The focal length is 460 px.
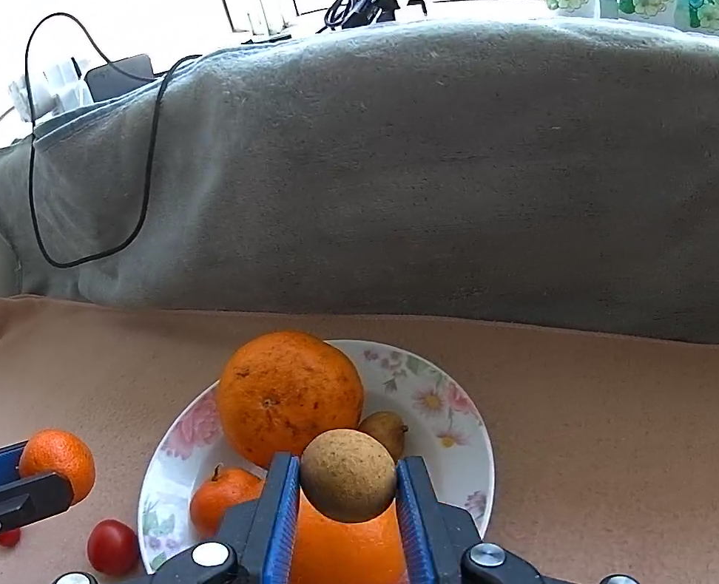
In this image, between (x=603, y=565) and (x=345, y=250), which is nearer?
(x=603, y=565)

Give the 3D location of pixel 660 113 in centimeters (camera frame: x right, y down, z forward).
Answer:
(13.6, -8.6, 16.2)

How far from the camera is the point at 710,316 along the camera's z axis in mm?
212

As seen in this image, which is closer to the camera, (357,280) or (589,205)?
(589,205)

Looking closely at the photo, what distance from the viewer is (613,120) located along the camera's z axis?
0.573ft

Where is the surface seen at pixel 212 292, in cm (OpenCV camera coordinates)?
(-10.5, -0.1, 31.6)

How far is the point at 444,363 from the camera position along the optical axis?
264mm

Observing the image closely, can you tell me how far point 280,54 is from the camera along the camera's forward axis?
0.732ft

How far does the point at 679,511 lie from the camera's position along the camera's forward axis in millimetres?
162

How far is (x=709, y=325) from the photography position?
0.710 feet

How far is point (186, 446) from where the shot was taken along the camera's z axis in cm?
23.5

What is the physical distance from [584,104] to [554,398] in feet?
0.503

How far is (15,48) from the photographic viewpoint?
40.8cm

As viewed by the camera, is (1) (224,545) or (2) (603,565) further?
(2) (603,565)

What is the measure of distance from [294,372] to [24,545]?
239 mm

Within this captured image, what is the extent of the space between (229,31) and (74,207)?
795mm

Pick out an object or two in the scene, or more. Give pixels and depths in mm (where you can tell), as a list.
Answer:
- small mandarin (225, 497)
- grey blanket (450, 182): 221 mm
- round brown fruit (348, 474): 107 mm
- small brown pear (385, 432)
- plate (450, 404): 220 mm
- peach cloth (672, 478): 176 mm

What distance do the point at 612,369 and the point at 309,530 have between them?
0.192 m
